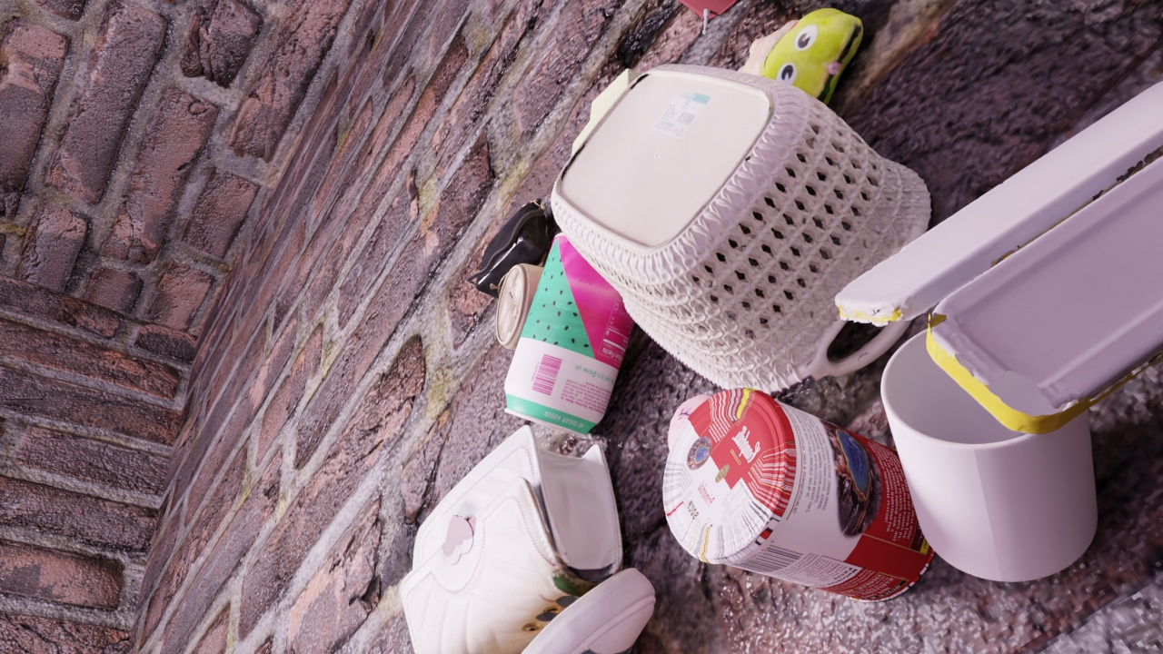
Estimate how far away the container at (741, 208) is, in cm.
55.3
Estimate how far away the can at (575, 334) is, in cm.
70.8
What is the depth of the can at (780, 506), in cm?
43.3
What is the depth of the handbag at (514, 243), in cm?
92.9
